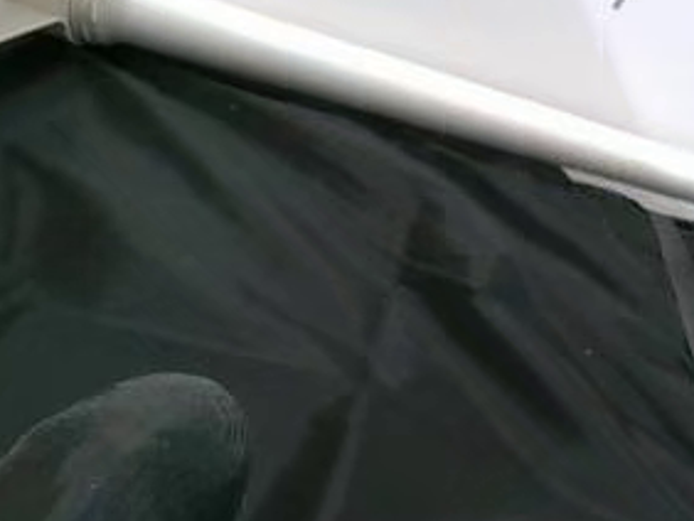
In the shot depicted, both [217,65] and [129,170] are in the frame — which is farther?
[217,65]

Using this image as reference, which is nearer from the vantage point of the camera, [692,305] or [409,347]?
[409,347]

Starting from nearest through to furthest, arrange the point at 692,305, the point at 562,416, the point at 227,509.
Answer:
the point at 227,509
the point at 562,416
the point at 692,305

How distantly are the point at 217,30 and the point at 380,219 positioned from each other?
0.167 meters

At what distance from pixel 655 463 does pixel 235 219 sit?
163 mm

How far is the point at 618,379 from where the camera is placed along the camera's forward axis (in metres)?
0.328

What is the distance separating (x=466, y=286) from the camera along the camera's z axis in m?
0.355

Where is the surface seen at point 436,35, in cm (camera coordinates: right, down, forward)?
(4.6, -11.3, 50.4)

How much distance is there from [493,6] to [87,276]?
0.286 m

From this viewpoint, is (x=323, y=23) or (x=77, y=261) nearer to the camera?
(x=77, y=261)

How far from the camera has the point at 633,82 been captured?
1.619 feet

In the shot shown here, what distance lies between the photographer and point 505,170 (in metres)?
0.484

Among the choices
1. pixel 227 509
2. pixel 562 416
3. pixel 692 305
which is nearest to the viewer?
pixel 227 509

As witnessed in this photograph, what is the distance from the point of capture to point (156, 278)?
0.296 m

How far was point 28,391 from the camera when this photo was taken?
23.0cm

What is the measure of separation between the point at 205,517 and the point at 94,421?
0.048 ft

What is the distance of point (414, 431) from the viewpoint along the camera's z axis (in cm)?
25.9

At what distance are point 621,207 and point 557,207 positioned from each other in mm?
49

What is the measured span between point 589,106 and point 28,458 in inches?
18.07

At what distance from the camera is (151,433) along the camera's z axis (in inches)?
3.19

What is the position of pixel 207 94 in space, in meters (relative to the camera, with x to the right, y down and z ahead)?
(-0.064, -0.077, 0.474)

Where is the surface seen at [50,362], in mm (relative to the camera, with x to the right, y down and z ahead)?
(-70, 25, 243)

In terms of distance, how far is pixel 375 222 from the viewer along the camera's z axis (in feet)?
1.262
